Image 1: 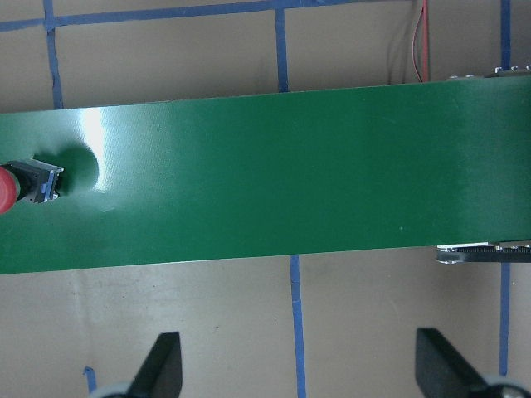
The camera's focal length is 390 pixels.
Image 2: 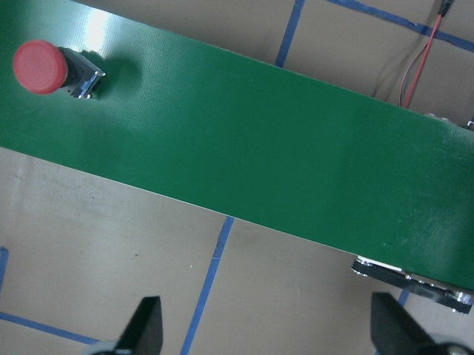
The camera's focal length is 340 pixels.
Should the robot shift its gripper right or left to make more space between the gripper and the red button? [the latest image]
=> right
